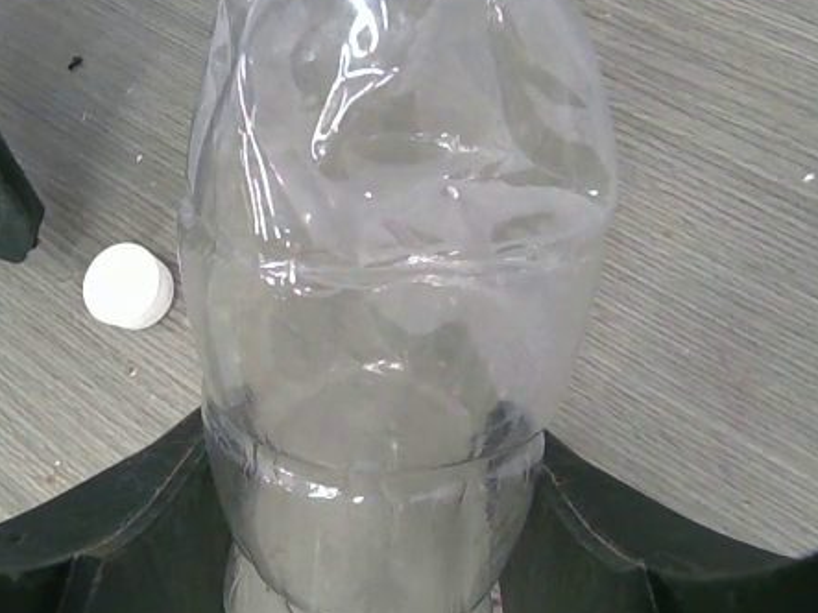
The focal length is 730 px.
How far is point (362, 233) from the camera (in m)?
0.138
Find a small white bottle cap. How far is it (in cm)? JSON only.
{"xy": [126, 281], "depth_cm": 26.6}
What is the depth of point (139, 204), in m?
0.289
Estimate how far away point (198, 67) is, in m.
0.297
